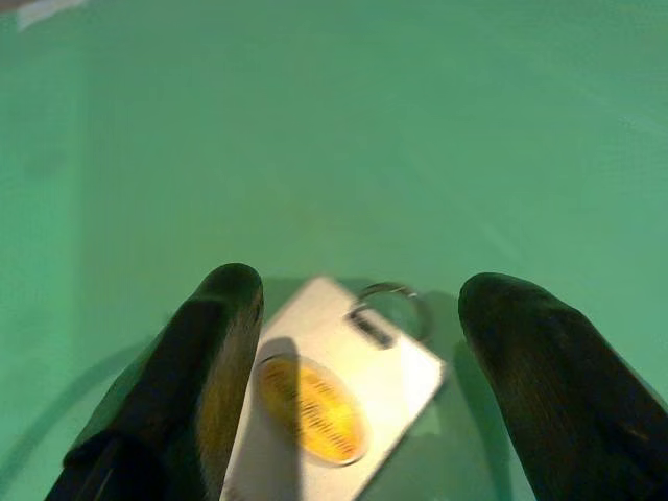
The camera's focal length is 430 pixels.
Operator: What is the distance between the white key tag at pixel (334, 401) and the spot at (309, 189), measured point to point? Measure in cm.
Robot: 9.0 centimetres
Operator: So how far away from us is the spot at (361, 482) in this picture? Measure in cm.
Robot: 11.2 centimetres
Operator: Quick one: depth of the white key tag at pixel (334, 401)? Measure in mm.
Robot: 122 millimetres
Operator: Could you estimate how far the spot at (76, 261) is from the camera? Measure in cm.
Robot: 17.7 centimetres
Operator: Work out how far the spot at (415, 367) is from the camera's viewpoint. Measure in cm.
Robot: 12.5 centimetres
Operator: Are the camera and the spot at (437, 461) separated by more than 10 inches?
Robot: no
